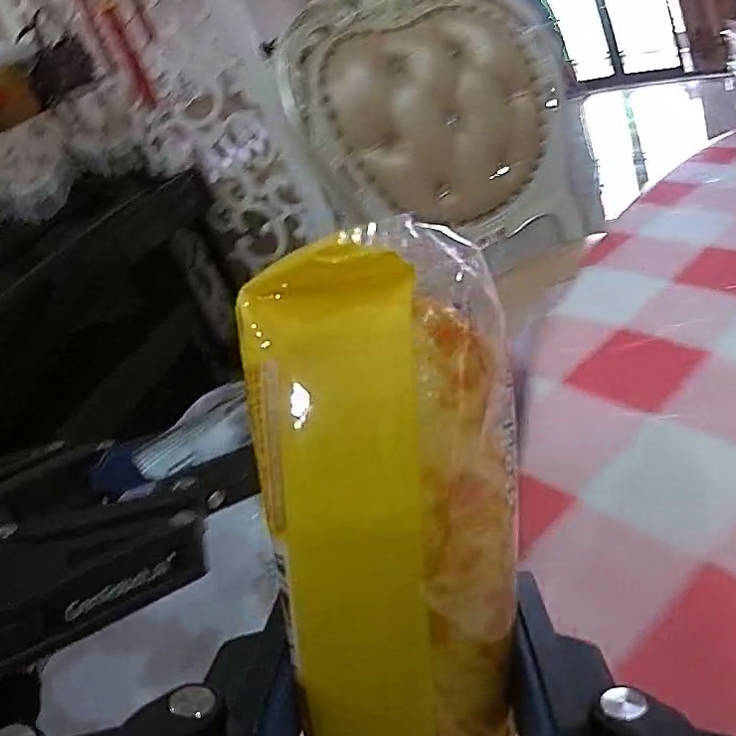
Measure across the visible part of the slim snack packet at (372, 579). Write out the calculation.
True span: about 3.5 cm
Endpoints: (285, 591), (514, 560)
Apparent span = sqrt((514 - 285)^2 + (591 - 560)^2) = 231 px
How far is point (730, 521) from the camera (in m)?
0.189
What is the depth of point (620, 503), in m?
0.215
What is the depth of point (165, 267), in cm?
180.2
